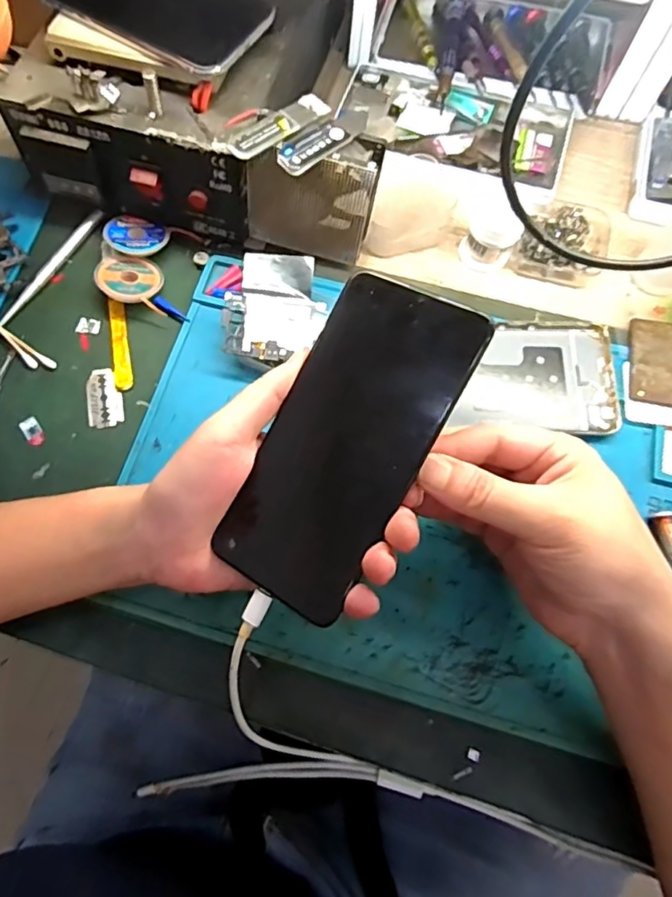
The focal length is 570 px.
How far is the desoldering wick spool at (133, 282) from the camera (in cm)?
39.8
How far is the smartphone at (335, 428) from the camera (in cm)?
26.9
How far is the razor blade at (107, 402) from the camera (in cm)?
37.3
